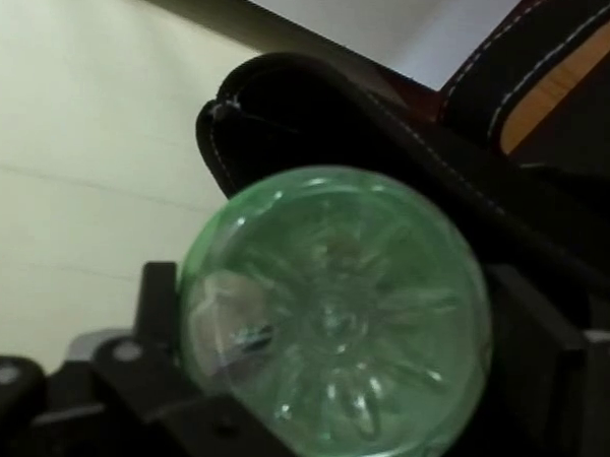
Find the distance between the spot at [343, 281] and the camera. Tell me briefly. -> 6.3 inches, roughly.
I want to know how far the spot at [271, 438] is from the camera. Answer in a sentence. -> The camera is 3.7 inches from the spot at [271, 438].
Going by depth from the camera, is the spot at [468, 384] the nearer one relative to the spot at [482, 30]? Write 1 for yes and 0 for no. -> 1
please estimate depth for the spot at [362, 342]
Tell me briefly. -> Approximately 6.3 inches.
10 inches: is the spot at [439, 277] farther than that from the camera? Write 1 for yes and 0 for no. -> 0
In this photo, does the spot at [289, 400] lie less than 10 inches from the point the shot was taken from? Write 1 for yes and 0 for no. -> 1
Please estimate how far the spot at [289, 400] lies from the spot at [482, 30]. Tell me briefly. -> Best guess: 41.0 inches.
